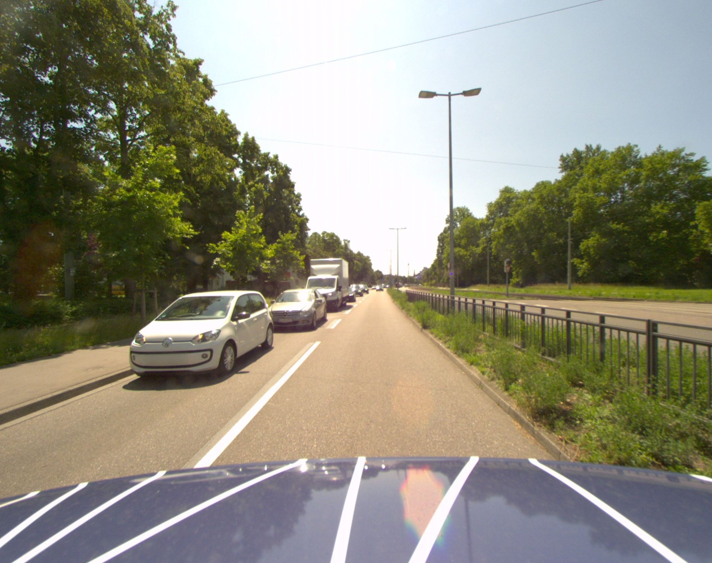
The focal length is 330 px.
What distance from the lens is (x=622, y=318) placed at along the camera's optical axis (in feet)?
46.6

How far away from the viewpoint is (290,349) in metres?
8.78

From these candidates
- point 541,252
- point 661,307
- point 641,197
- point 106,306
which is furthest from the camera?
point 541,252

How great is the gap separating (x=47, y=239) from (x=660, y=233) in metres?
64.2

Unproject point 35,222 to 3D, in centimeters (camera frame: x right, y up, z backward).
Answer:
(-1049, 190, -1117)

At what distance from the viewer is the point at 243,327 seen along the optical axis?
265 inches

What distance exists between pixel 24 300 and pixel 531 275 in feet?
227

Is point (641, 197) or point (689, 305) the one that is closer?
point (689, 305)

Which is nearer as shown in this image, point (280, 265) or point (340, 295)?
point (340, 295)

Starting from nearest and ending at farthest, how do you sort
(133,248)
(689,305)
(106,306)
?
(133,248)
(106,306)
(689,305)

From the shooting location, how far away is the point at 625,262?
51.6 metres

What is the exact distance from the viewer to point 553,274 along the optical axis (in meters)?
60.5

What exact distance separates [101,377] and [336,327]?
7913mm

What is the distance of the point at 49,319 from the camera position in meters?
12.1

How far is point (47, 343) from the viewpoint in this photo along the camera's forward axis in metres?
7.83

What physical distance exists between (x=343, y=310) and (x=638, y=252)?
171 feet

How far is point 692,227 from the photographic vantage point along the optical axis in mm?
44784

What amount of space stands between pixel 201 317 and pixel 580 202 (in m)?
64.3

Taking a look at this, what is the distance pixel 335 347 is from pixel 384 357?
1.86 meters

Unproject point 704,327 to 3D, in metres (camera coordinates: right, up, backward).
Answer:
(12.10, -1.62, -11.32)

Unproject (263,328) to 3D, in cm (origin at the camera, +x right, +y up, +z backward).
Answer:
(-218, -110, -785)

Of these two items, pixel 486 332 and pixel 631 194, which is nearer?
pixel 486 332

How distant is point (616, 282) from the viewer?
51102mm
